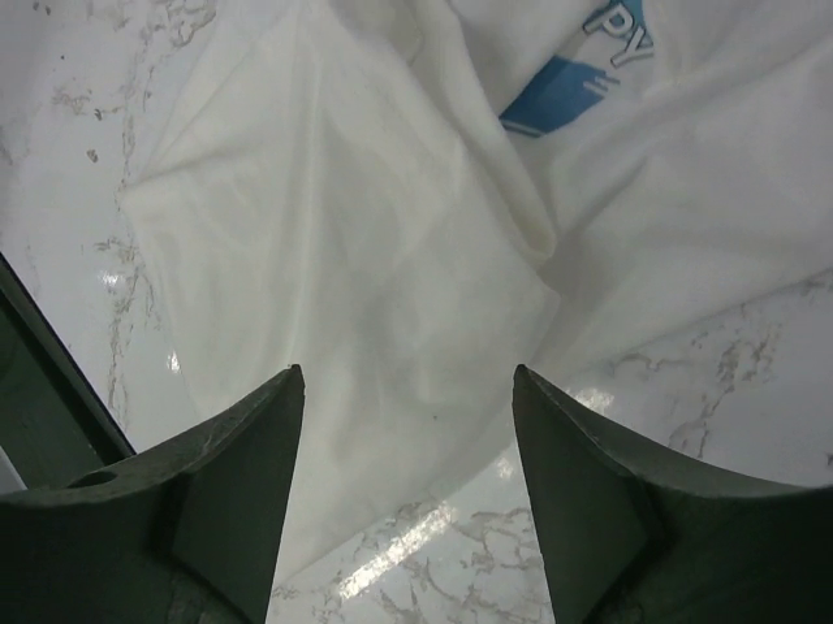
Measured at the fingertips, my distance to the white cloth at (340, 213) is 0.066 m.
